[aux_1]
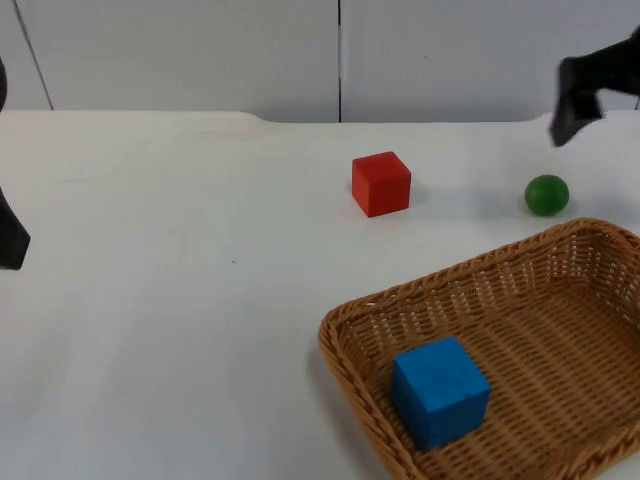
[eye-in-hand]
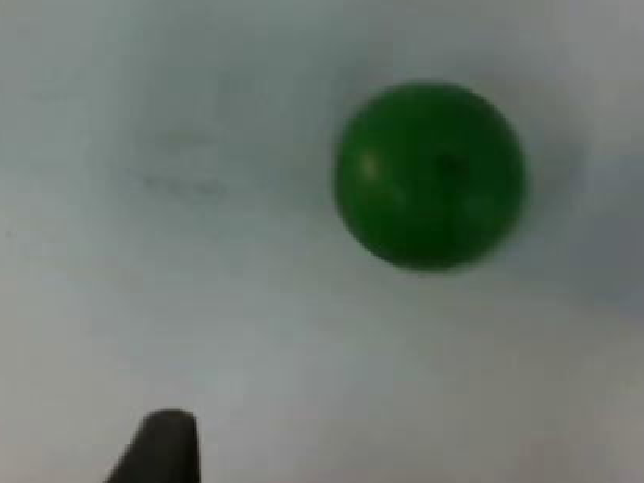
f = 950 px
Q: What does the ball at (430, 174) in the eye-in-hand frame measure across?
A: 0.045 m
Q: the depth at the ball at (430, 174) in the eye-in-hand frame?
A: 0.212 m
